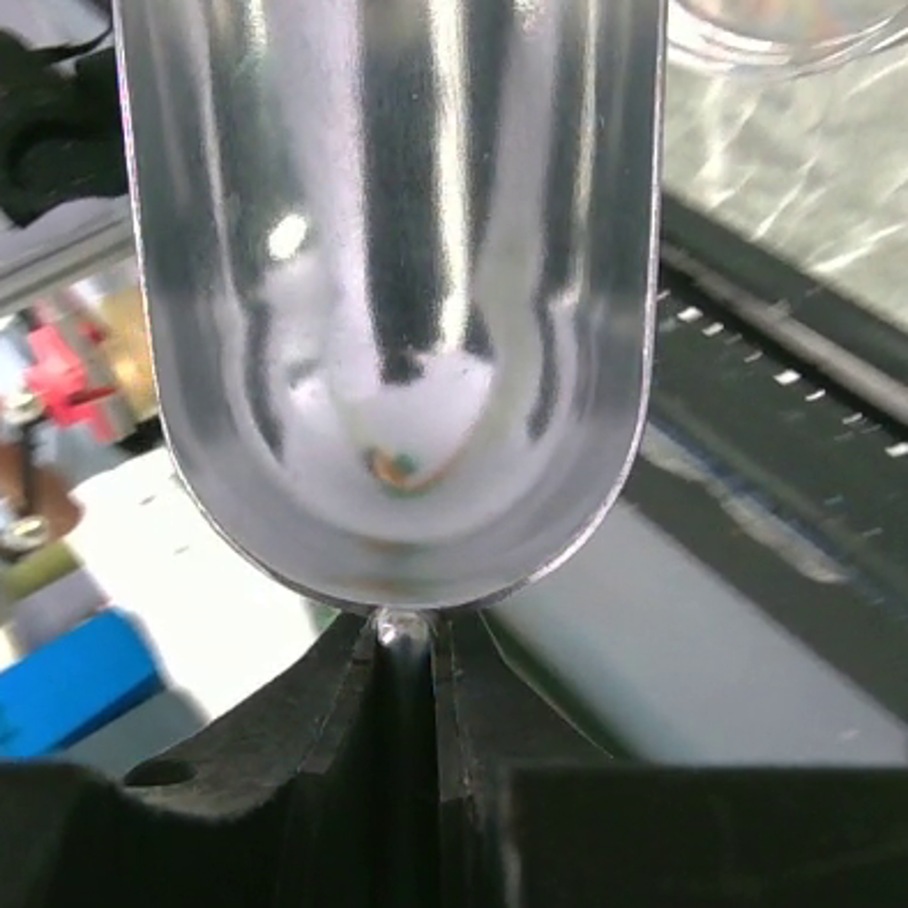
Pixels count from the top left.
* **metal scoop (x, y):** 395,245
